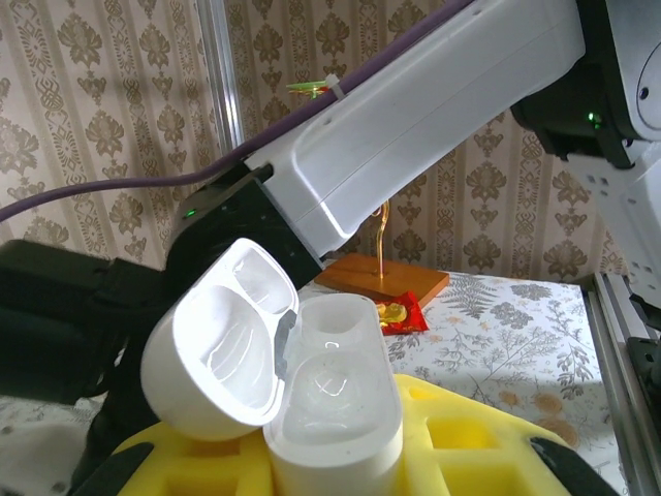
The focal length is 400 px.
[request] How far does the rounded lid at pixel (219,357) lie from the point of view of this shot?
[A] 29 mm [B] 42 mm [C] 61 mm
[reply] C
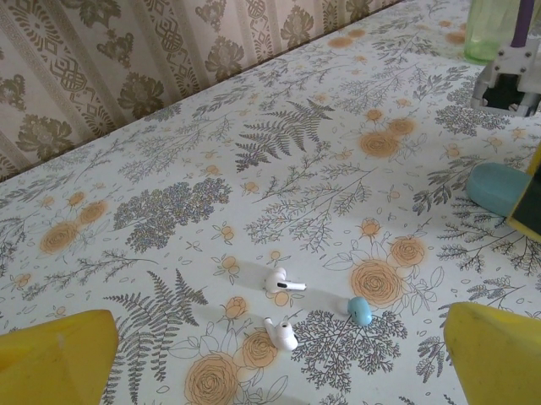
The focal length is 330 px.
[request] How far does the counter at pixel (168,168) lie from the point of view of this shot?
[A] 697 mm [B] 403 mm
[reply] B
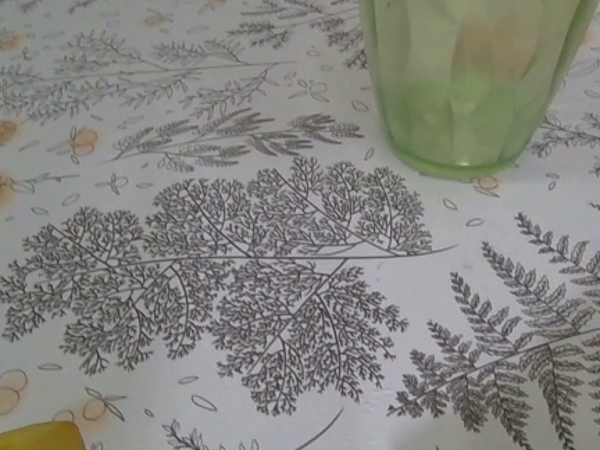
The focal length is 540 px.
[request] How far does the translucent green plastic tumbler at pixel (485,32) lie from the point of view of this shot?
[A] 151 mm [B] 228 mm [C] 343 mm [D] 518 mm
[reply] A
